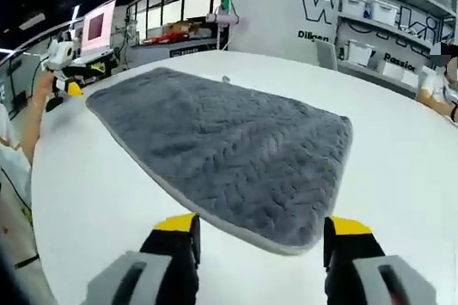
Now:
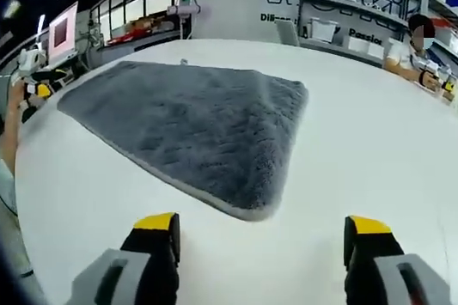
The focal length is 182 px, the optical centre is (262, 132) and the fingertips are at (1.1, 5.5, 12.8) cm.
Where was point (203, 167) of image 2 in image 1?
[238, 201]
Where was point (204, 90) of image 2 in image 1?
[247, 116]
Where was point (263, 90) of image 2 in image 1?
[310, 126]
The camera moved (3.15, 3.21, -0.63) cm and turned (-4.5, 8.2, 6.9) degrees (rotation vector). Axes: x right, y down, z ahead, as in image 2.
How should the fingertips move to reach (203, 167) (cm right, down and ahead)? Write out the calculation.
Same point in image 1: (238, 201)
Lens distortion: too large to triangulate
Depth by eye ~ 17.4 cm
Right of the camera ~ -6.0 cm
Down from the camera ~ 3.5 cm
From the fingertips = (right, down, depth) - fingertips = (-6.0, 3.5, 17.4) - (1.1, 5.5, 12.8) = (-7.1, -2.0, 4.6) cm
Between the fingers? no
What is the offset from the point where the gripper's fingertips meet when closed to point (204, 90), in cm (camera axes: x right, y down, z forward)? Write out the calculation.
Same point in image 1: (247, 116)
Lens distortion: too large to triangulate
Depth by eye ~ 31.2 cm
Right of the camera ~ -10.5 cm
Down from the camera ~ -7.6 cm
From the fingertips = (right, down, depth) - fingertips = (-10.5, -7.6, 31.2) - (1.1, 5.5, 12.8) = (-11.6, -13.1, 18.4) cm
Between the fingers? no
